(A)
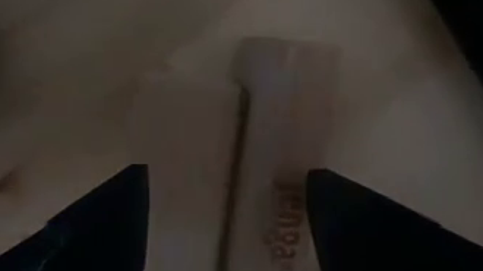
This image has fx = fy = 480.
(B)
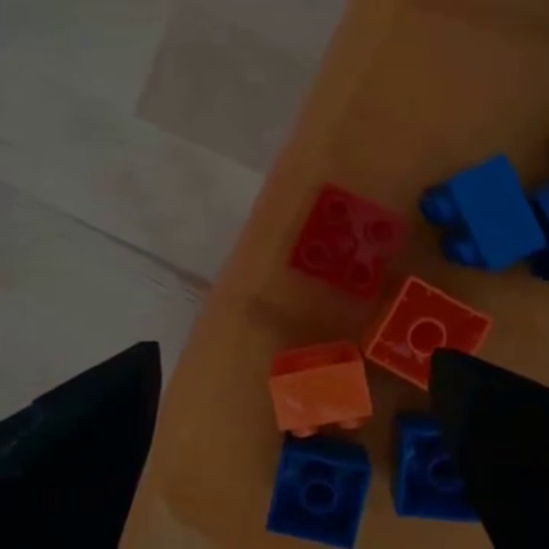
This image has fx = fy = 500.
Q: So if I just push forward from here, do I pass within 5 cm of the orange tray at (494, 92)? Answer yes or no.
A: no
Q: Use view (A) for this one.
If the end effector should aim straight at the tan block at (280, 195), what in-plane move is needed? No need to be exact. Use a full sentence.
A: To point right at the tan block at (280, 195), I need to shift 1 cm right and 0 cm down.
